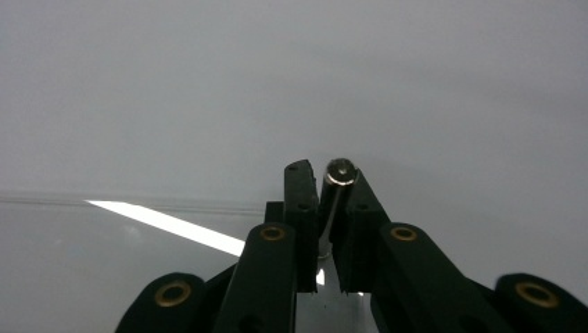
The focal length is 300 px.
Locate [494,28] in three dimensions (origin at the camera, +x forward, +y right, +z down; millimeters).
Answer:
(163, 110, -75)

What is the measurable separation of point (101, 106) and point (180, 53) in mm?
48

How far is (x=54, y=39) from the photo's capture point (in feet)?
0.55

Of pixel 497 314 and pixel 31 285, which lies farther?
pixel 31 285

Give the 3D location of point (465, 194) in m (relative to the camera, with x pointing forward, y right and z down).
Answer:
(0.122, 0.070, 0.012)

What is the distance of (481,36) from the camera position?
0.527 ft

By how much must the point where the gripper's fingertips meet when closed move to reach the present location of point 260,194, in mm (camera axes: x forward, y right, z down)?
(12, -23, 5)

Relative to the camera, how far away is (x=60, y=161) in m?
0.13

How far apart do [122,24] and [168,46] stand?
0.04 m

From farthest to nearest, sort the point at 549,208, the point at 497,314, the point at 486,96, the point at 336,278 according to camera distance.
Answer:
the point at 486,96
the point at 549,208
the point at 336,278
the point at 497,314

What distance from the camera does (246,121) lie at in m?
0.14

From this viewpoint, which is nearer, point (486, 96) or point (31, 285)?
point (31, 285)

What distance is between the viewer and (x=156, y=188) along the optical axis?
0.13 metres

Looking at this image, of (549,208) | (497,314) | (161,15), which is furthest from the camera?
(161,15)

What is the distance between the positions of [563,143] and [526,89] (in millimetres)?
31

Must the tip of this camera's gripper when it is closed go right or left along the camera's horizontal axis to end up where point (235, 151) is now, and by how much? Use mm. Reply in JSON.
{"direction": "left", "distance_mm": 35}

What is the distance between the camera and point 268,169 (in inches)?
5.09

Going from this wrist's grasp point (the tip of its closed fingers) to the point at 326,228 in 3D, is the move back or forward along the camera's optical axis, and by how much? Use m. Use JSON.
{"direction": "back", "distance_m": 0.028}

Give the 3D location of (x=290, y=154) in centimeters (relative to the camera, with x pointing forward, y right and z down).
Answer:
(13.2, -0.1, -0.5)

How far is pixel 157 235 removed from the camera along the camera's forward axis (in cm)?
11.8

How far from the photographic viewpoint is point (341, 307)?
88 mm

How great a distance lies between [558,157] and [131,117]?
193mm

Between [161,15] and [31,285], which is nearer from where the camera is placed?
[31,285]

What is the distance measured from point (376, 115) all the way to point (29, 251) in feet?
0.50

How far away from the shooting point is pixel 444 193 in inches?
4.83

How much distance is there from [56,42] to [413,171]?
0.663 feet

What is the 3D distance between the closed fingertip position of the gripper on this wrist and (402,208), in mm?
37
